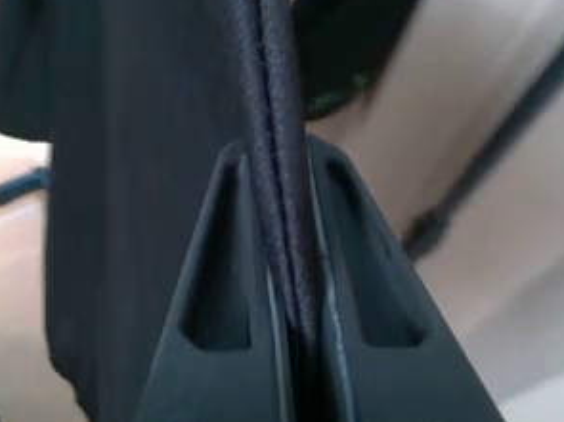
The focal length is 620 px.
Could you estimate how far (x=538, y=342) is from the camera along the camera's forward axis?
37.39 inches

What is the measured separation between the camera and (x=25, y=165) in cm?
135.7

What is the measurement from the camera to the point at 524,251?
0.862 metres

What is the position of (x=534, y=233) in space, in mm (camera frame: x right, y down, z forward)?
(329, 29, 835)

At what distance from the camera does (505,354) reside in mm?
1017

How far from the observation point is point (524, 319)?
93.9 centimetres

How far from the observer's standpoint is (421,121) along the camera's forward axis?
0.861 metres

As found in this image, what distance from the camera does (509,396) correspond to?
1.064 m

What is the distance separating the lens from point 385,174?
99.3 cm

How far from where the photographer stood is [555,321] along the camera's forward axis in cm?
89.8

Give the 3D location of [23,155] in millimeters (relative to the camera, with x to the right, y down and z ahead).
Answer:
(-600, -129, 1370)
